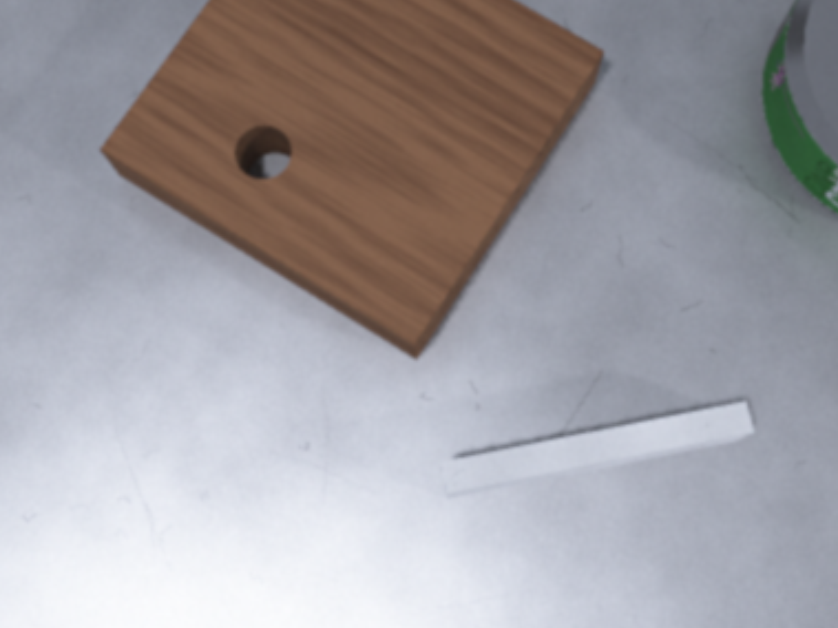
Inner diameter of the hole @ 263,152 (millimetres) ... 16 mm
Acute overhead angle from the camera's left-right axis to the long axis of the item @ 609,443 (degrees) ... 11°
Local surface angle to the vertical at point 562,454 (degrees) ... 90°
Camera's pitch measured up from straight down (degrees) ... 13°
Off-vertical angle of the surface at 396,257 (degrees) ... 90°
